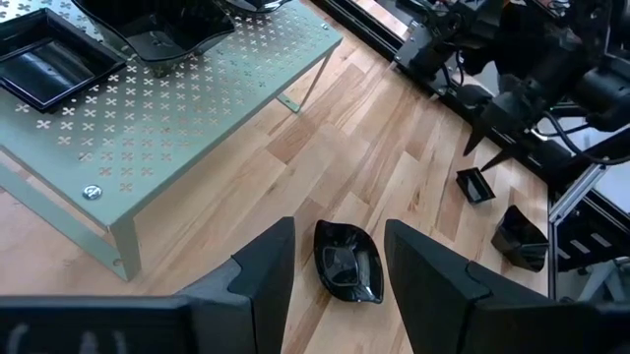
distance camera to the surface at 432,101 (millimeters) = 654
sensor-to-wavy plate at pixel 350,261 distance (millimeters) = 368
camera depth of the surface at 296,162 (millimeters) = 435
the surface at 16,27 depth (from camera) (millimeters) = 201
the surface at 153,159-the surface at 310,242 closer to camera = surface at 153,159
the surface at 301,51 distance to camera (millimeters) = 334
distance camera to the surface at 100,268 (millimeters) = 285
